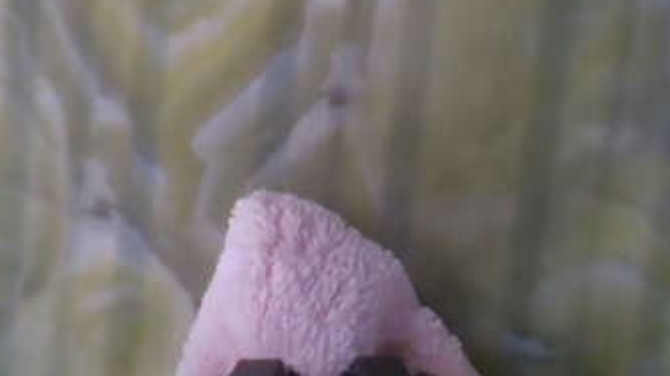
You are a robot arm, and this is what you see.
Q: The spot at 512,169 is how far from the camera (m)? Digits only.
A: 0.269
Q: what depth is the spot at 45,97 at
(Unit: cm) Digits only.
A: 27.6
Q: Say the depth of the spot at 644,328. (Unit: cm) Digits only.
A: 27.5
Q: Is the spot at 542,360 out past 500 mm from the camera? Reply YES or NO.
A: NO.
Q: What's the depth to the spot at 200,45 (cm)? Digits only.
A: 26.9
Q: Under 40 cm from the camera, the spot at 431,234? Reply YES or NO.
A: YES.
